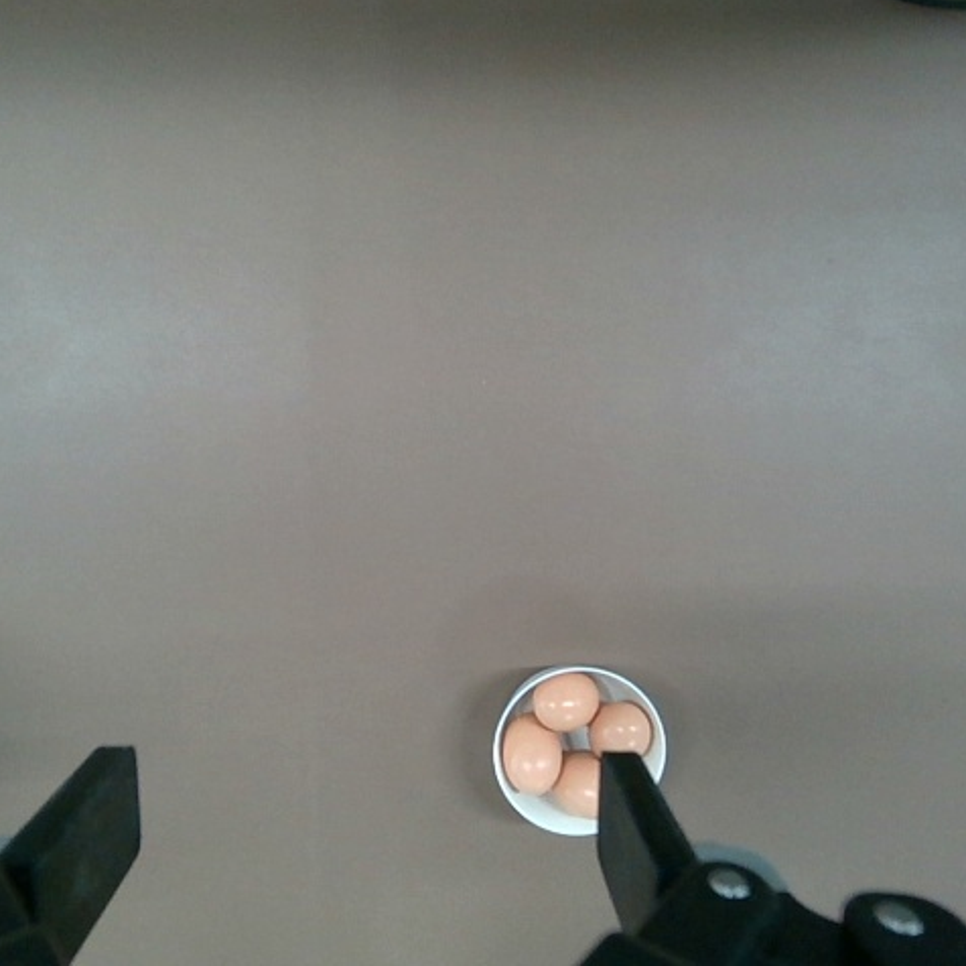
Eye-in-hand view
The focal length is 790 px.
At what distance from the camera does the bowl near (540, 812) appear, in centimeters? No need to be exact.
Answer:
around 54 cm
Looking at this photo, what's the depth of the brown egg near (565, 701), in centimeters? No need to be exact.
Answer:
around 53 cm
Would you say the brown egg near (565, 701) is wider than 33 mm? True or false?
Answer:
true
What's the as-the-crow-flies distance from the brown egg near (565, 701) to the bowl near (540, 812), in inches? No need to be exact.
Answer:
around 3 in
